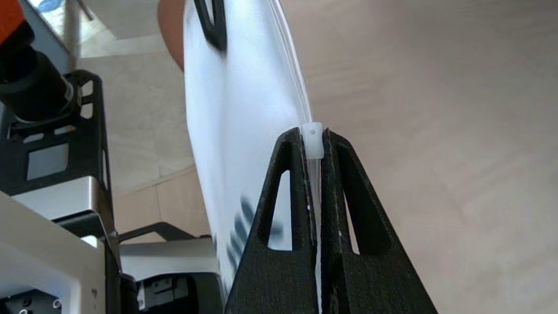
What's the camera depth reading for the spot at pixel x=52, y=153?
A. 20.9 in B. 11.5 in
A
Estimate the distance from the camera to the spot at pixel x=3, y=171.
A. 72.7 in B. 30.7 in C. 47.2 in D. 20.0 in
D
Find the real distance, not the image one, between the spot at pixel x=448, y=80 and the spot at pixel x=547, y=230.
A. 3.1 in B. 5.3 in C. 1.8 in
B
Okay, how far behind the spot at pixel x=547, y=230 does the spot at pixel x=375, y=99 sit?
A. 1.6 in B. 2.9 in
B
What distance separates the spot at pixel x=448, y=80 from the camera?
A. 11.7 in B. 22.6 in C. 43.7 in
A
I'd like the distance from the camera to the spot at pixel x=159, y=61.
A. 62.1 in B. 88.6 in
A
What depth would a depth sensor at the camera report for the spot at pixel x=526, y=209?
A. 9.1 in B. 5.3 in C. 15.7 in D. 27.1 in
A
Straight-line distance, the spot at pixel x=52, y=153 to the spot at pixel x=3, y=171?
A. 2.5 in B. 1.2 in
A
